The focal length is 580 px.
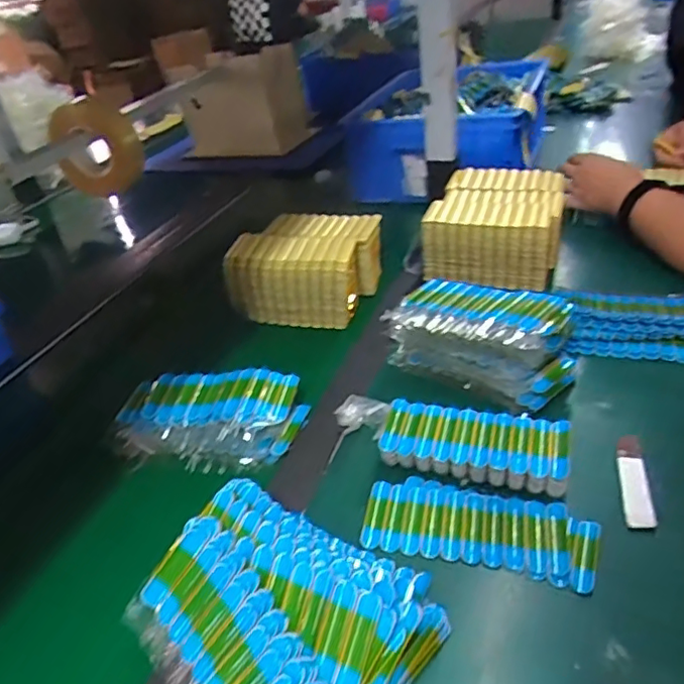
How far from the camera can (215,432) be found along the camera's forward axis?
1.808 ft

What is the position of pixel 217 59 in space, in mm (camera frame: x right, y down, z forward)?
(-304, -692, 1417)

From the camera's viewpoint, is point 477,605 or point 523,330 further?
point 523,330

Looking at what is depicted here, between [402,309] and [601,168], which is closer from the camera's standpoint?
[402,309]

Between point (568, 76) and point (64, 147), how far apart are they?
1526 mm

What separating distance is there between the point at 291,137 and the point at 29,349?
0.799 m

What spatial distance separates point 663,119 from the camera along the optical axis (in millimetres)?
1551

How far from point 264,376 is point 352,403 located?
95 millimetres

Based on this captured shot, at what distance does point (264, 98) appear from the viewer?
49.91 inches

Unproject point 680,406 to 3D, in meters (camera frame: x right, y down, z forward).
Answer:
(0.312, 0.059, 0.534)

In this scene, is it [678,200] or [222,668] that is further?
[678,200]

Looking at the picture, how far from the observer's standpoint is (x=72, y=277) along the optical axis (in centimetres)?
146.7

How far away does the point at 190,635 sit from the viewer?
1.236 feet

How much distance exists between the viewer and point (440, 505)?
18.56 inches

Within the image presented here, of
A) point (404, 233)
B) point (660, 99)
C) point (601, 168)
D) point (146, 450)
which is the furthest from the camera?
point (660, 99)

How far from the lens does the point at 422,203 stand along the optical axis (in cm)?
100.2

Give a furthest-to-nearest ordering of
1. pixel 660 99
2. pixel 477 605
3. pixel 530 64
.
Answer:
pixel 660 99 > pixel 530 64 > pixel 477 605

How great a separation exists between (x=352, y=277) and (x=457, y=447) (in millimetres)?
316

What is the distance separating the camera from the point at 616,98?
1.496m

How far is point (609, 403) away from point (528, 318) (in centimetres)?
11.2

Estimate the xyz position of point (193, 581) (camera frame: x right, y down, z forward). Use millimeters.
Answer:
(-98, 159, 384)

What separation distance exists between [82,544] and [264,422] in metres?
0.255

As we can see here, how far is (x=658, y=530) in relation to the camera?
446 millimetres
